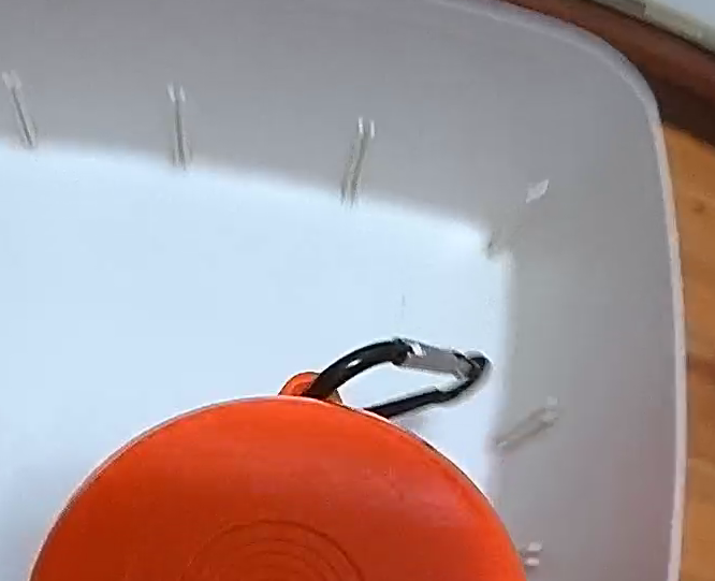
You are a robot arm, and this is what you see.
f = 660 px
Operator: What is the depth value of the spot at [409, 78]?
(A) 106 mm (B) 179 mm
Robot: B
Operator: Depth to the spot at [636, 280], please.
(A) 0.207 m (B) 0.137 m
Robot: B
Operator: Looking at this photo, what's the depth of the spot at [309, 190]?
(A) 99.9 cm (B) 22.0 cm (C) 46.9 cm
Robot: B
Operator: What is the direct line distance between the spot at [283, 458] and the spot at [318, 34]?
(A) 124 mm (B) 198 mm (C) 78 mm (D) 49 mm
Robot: A
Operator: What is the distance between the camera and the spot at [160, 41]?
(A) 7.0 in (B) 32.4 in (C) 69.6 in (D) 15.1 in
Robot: A
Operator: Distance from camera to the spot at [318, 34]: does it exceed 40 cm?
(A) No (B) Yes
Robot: A
